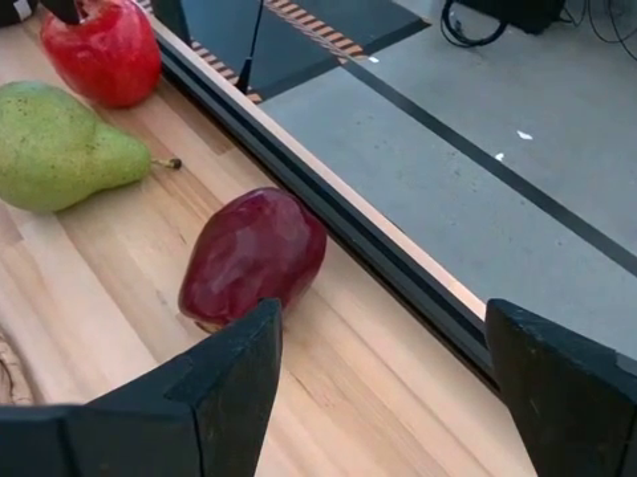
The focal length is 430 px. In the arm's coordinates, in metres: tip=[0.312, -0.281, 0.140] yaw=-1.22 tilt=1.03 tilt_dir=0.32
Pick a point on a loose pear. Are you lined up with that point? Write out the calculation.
Loose pear: pixel (51, 150)
Where the gripper would land if lowered straight down: (358, 446)
Gap right in the image ≈ -0.185 m
Gap up in the image ≈ 0.146 m
Image right, in the arm's axes = (cos(yaw), sin(yaw)) = (cos(-1.22), sin(-1.22)) = (0.344, -0.939)
Image up, in the arm's axes = (-sin(yaw), cos(yaw)) = (0.939, 0.344)
Move = gap right × image right + gap up × image up = -0.185 × (0.344, -0.939) + 0.146 × (0.939, 0.344) = (0.073, 0.224) m
Goal = tip + move = (0.312, -0.281) + (0.073, 0.224) = (0.385, -0.057) m
Distance to move = √(0.073² + 0.224²) = 0.236 m
Lined up (within 0.02 m)? 0.236 ≥ 0.02, so no
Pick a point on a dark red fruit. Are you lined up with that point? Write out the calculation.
Dark red fruit: pixel (251, 256)
Where the gripper would land if lowered straight down: (358, 446)
Gap right in the image ≈ -0.057 m
Gap up in the image ≈ 0.074 m
Image right, in the arm's axes = (cos(yaw), sin(yaw)) = (cos(-1.22), sin(-1.22)) = (0.344, -0.939)
Image up, in the arm's axes = (-sin(yaw), cos(yaw)) = (0.939, 0.344)
Move = gap right × image right + gap up × image up = -0.057 × (0.344, -0.939) + 0.074 × (0.939, 0.344) = (0.050, 0.079) m
Goal = tip + move = (0.312, -0.281) + (0.050, 0.079) = (0.362, -0.202) m
Distance to move = √(0.050² + 0.079²) = 0.093 m
Lined up (within 0.02 m)? 0.093 ≥ 0.02, so no
